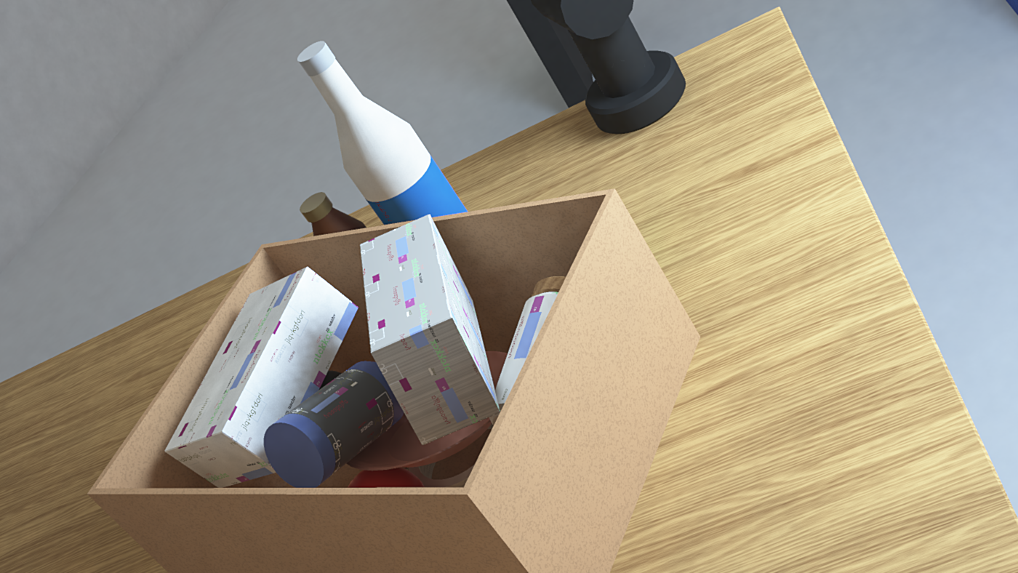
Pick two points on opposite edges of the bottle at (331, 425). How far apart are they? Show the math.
Physical size ~ 6.0 cm
Edge pixels: (310, 396), (354, 456)
Size in the image = sqrt((354 - 310)**2 + (456 - 396)**2) = 74 px
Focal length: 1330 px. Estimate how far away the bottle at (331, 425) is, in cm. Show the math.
Depth = focal length * physical size / size in the image = 1330 * 6.0 / 74 = 107.8 cm
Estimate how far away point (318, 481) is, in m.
1.05
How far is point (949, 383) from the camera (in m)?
0.96
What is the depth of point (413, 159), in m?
1.25
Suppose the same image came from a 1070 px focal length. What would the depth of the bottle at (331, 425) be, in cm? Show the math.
Depth = focal length * physical size / size in the image = 1070 * 6.0 / 74 = 86.8 cm
